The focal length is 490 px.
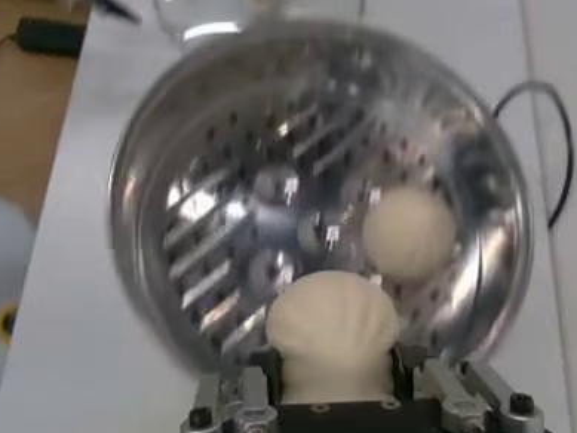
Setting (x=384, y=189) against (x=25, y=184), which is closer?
(x=384, y=189)

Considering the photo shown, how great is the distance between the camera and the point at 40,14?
1513mm

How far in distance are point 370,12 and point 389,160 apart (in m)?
0.336

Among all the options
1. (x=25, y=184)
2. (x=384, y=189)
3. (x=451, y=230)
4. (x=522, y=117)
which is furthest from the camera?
(x=25, y=184)

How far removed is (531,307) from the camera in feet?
1.861

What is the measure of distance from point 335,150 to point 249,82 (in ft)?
0.308

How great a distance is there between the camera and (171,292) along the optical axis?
373 mm

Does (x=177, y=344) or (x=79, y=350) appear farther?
(x=79, y=350)

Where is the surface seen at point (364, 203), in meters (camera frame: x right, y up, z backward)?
(0.066, 0.010, -0.421)

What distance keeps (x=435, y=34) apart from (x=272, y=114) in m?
0.367

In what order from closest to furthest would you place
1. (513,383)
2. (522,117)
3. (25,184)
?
(513,383), (522,117), (25,184)

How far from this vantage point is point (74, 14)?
1.520 meters

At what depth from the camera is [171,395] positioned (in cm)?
48.7

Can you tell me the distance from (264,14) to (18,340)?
0.465m

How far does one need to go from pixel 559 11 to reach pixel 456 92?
485mm

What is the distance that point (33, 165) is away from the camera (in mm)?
1329

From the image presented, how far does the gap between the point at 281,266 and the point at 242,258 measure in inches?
1.24

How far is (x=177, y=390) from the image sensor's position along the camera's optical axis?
0.490 m

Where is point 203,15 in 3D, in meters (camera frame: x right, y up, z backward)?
(-0.107, 0.255, -0.644)

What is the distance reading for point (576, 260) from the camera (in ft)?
1.932

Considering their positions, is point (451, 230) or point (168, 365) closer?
point (451, 230)

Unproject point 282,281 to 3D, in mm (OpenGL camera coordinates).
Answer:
(-4, -52, -392)

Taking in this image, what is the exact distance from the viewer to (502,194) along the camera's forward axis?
37.3cm
